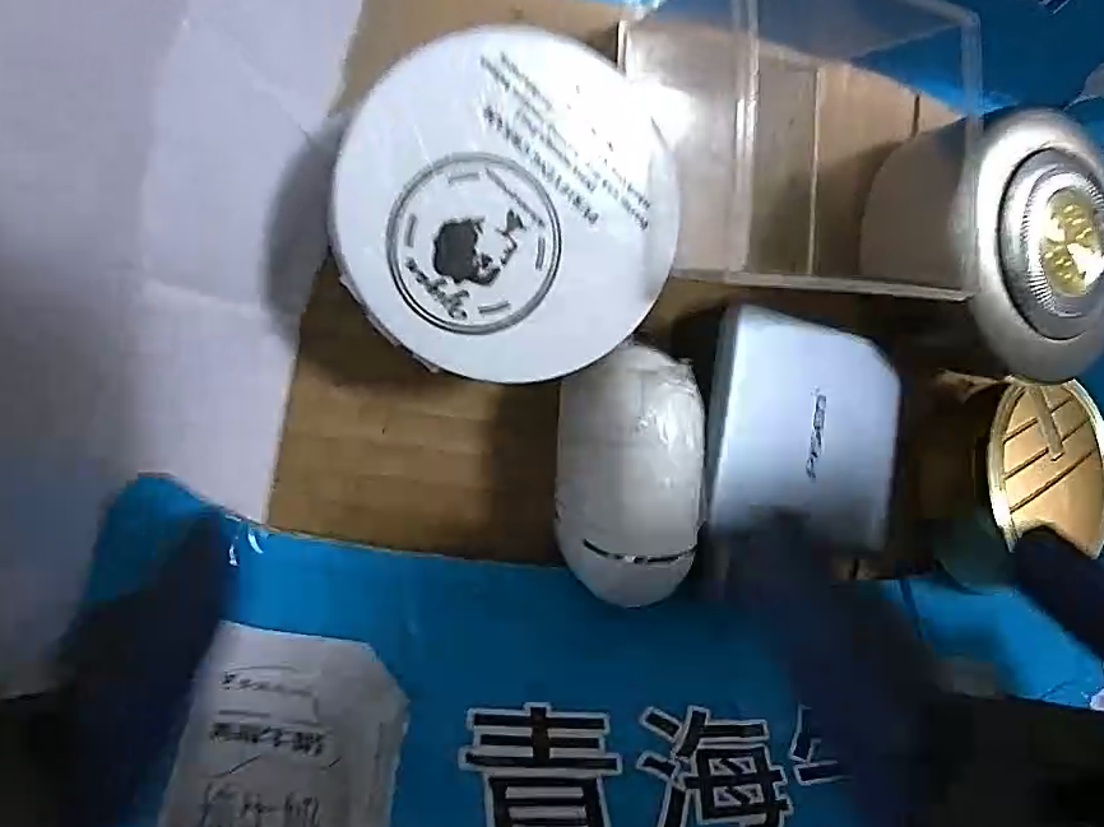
Is the white egg-shaped case at 632,472 narrower than 1 cm or not? Write 1 for yes and 0 for no. 0
Within the camera frame, is the round white cream jar situated up or down from the white egg-shaped case at 632,472? Up.
